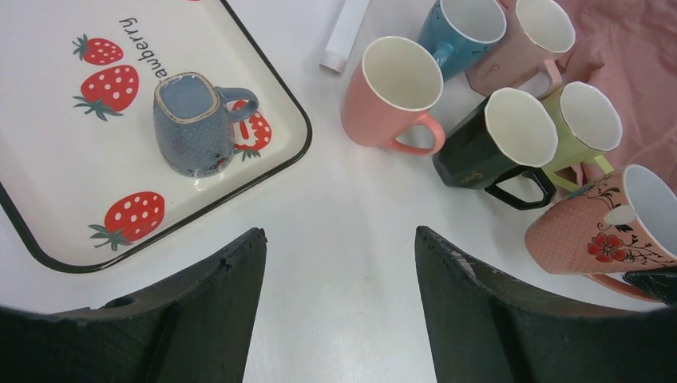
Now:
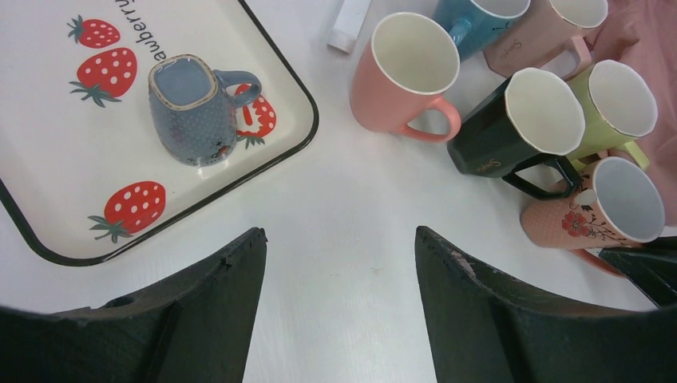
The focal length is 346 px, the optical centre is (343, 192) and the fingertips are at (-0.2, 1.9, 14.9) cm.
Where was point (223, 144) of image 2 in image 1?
[221, 156]
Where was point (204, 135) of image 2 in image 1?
[205, 147]
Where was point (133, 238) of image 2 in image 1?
[133, 246]
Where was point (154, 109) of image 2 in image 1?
[158, 122]
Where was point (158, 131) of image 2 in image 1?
[160, 143]
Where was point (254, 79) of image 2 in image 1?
[252, 96]
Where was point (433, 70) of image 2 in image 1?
[419, 89]
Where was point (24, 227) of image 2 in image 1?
[25, 234]
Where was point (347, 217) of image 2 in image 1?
[339, 226]
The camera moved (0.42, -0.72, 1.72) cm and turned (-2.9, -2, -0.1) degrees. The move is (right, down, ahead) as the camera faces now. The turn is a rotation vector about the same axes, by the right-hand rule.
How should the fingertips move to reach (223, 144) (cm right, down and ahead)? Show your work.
In image 1: (221, 156)
Lens distortion: small
Without the rotation = (221, 156) rotated by (2.9, 2, 0.1) degrees = (234, 139)
Disparity in x = 234 - 223 = 11 px
Pixels from centre = 234 - 343 = -109 px
Depth = (focal length * move right - pixels from centre * move ahead) / disparity = (346 * 0.42 - (-109) * 1.72) / 11 = (145.32 - (-187.48)) / 11 = 332.8 / 11 = 30.3 cm
Right of the camera = (x - centre x) * depth / focal length = (223 - 343) * 30.3 / 346 = -10.5 cm
Down from the camera = (y - centre y) * depth / focal length = (144 - 192) * 30.3 / 346 = -4.2 cm
Offset = (right, down, depth) - fingertips = (-10.5, -4.2, 30.3) - (-0.2, 1.9, 14.9) = (-10.3, -6.1, 15.4) cm
Between the fingers? no
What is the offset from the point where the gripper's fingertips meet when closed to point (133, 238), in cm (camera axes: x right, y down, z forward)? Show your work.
In image 1: (133, 246)
Lens distortion: small
Without the rotation = (133, 246) rotated by (2.9, 2, 0.1) degrees = (150, 227)
Disparity in x = 150 - 133 = 17 px
Pixels from centre = 150 - 343 = -193 px
Depth = (focal length * move right - pixels from centre * move ahead) / disparity = (346 * 0.42 - (-193) * 1.72) / 17 = (145.32 - (-331.96)) / 17 = 477.28 / 17 = 28.1 cm
Right of the camera ~ -17.3 cm
Down from the camera ~ 3.8 cm
Offset = (right, down, depth) - fingertips = (-17.3, 3.8, 28.1) - (-0.2, 1.9, 14.9) = (-17.1, 1.9, 13.2) cm
Between the fingers? no
